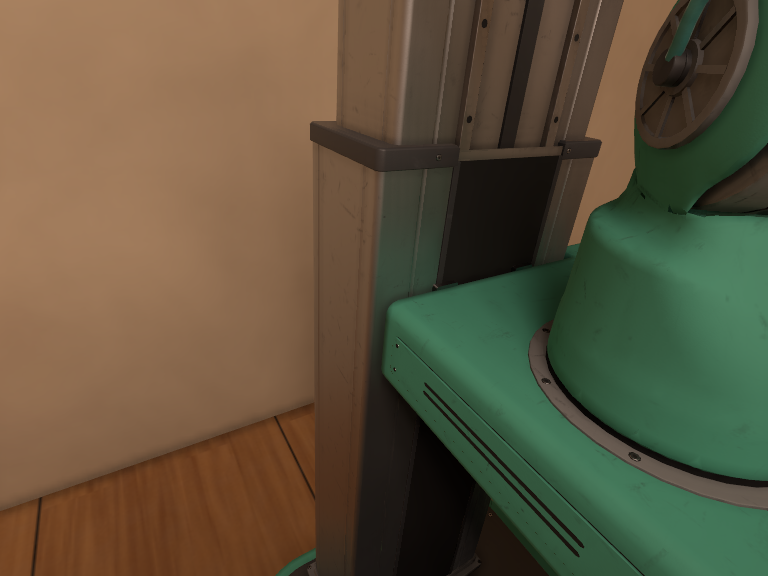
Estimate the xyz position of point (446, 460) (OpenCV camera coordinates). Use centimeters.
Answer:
(7.8, 21.4, 52.2)

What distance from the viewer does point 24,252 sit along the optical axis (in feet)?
2.671

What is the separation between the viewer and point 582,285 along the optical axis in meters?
0.240

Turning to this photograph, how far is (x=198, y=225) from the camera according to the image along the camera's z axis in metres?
0.961

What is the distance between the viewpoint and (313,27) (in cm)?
90.3

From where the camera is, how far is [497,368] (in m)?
0.275

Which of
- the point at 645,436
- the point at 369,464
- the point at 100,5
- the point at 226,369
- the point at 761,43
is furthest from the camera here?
the point at 226,369

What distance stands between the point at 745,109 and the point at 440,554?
2.237 feet

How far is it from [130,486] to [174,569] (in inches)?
10.95

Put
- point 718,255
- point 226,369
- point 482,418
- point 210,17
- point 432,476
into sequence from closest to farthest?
point 718,255 < point 482,418 < point 432,476 < point 210,17 < point 226,369

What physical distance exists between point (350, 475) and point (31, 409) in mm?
907

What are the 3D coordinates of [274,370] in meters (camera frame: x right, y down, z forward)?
(-0.329, 0.248, 1.262)

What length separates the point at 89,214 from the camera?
33.15 inches

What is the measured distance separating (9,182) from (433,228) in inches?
33.05

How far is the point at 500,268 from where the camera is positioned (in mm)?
407

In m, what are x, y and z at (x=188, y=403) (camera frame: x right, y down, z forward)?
(-0.538, 0.318, 1.157)

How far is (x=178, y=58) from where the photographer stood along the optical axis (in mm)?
805

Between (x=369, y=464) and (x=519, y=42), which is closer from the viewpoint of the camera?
(x=519, y=42)

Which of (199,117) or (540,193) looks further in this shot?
(199,117)

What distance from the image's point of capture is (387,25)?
274mm

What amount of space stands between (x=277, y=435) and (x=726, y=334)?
1266 mm

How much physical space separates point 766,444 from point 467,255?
0.231m

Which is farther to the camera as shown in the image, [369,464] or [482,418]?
[369,464]
